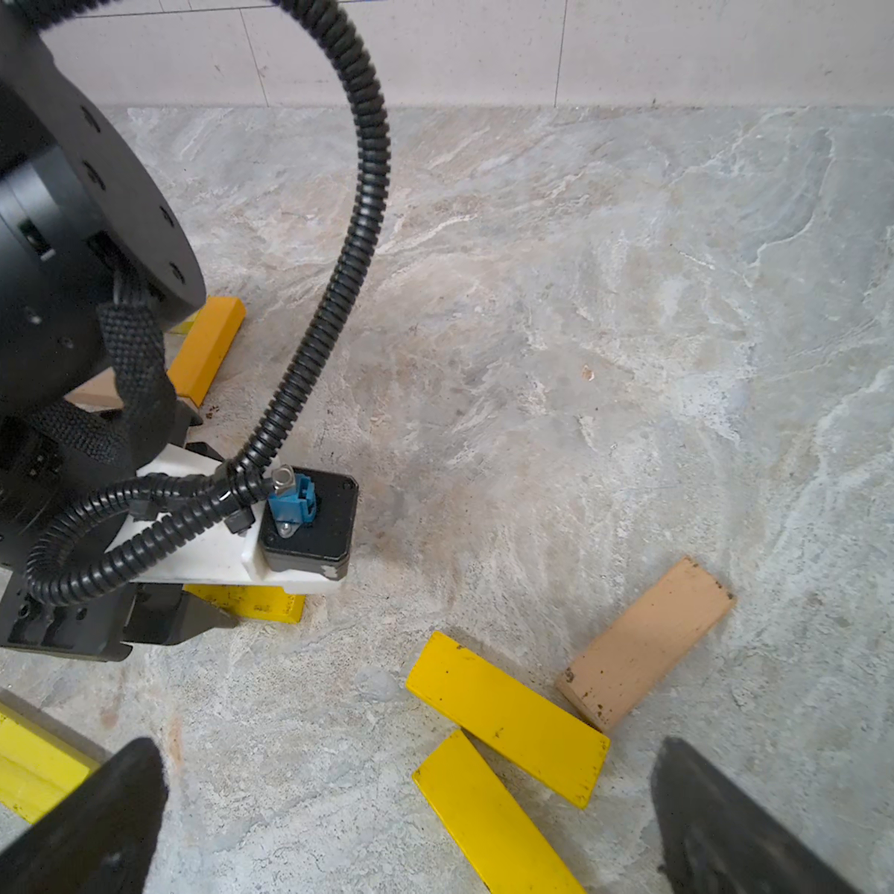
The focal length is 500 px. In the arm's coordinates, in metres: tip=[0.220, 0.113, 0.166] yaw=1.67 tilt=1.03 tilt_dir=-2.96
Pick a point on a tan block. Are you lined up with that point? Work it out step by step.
Tan block: at (646, 644)
Where the gripper would land if lowered straight down: (449, 789)
Error right in the image ≈ 0.095 m
Error up in the image ≈ 0.055 m
Image right, in the arm's axes = (cos(yaw), sin(yaw)) = (cos(1.67), sin(1.67)) = (-0.099, 0.995)
Image up, in the arm's axes = (-sin(yaw), cos(yaw)) = (-0.995, -0.099)
Move = error right × image right + error up × image up = 0.095 × (-0.099, 0.995) + 0.055 × (-0.995, -0.099) = (-0.064, 0.089) m
Goal = tip + move = (0.220, 0.113) + (-0.064, 0.089) = (0.156, 0.202) m
Distance to move = √((-0.064)² + 0.089²) = 0.110 m
Lined up (within 0.02 m)? 0.110 ≥ 0.02, so no
